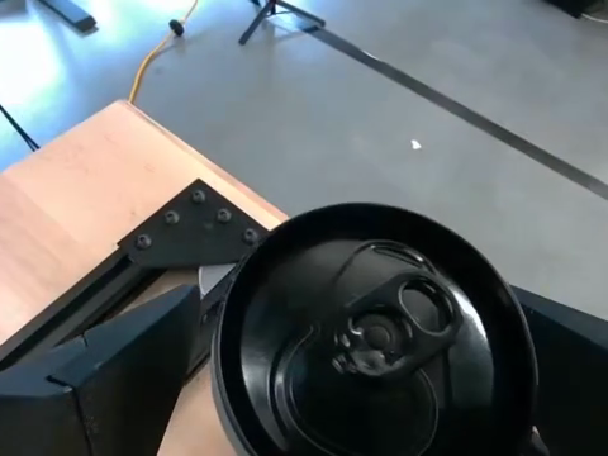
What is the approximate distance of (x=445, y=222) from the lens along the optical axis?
1313mm

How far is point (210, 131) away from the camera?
1456mm

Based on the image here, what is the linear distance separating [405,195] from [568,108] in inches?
34.63

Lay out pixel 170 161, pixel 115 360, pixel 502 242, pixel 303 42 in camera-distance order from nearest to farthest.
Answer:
1. pixel 115 360
2. pixel 170 161
3. pixel 502 242
4. pixel 303 42

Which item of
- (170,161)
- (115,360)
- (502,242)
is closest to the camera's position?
(115,360)

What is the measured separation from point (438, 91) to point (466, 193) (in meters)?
0.507

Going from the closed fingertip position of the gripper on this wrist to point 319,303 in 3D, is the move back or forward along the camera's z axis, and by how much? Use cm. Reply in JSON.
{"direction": "back", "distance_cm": 3.7}

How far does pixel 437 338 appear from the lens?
0.068 m

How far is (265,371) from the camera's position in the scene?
67 mm

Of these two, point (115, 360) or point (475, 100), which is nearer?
point (115, 360)

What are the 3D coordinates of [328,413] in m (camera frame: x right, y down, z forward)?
(0.004, 0.029, 0.064)

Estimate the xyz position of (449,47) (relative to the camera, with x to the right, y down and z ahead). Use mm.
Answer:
(644, -800, 1807)

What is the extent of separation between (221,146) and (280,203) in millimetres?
313

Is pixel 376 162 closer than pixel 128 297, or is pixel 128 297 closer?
pixel 128 297

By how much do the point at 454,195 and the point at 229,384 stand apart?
141.1 centimetres

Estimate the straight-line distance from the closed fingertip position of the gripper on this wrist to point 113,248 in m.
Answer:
0.180

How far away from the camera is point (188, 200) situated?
235mm

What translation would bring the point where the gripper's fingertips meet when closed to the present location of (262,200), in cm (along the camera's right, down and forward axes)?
(-3.8, -3.7, 15.5)

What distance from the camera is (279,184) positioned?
1.353 metres

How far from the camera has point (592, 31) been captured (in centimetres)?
195.6

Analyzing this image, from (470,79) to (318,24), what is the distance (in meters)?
0.704

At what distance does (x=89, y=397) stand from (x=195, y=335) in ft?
0.136

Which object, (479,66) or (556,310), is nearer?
(556,310)

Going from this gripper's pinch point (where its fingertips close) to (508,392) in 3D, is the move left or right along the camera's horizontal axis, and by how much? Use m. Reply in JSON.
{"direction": "right", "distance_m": 0.023}

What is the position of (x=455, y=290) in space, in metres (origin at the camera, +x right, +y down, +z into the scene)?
(0.028, 0.012, 0.076)

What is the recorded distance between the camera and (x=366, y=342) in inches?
2.66

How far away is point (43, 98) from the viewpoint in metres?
1.487
